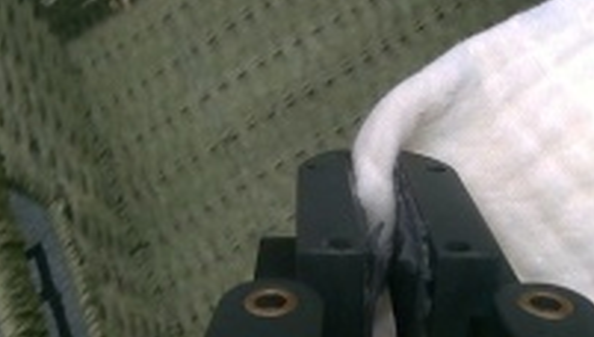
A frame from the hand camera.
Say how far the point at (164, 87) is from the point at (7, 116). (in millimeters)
100 millimeters.
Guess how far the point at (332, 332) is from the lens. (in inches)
3.3 inches.
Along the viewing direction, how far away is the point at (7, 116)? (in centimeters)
24.2 centimeters.
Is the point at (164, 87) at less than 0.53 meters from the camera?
Yes.
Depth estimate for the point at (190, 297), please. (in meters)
0.287 meters.
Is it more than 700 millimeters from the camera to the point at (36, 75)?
No.
